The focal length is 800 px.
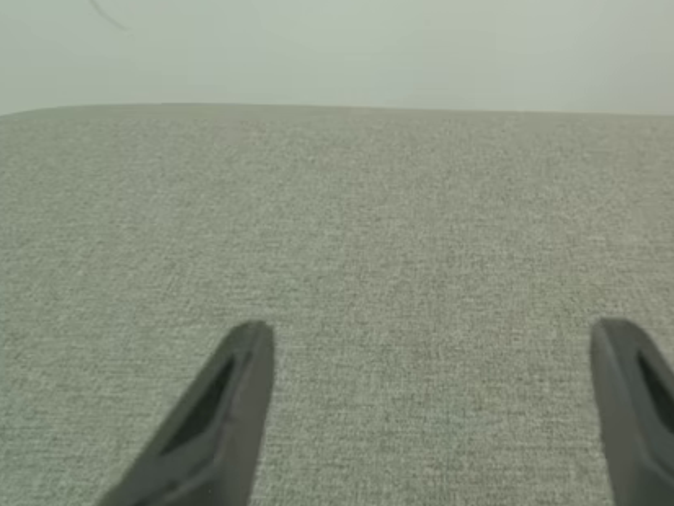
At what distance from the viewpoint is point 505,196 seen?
33.4cm

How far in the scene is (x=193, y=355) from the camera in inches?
10.15

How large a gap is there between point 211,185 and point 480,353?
0.164 m

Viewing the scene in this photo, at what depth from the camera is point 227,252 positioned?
0.307 m

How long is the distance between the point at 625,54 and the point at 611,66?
0.044 feet

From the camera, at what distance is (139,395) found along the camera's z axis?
0.245m

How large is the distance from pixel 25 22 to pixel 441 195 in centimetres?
44.0

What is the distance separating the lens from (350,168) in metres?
0.368

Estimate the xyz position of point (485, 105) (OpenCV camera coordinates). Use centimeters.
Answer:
(11.4, -11.5, 61.9)

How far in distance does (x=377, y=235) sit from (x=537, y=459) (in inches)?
4.84

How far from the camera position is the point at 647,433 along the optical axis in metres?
0.080

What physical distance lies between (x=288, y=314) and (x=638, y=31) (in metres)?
0.430

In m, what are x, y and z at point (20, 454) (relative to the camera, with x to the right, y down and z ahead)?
(-0.089, 0.057, 0.231)

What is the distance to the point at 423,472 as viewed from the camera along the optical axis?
8.31 inches

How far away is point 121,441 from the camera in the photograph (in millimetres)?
230

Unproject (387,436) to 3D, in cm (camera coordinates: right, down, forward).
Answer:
(1.4, 5.2, 22.2)

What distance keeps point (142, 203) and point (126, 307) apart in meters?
0.080

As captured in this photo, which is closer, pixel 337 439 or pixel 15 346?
pixel 337 439

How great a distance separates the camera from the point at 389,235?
12.16 inches
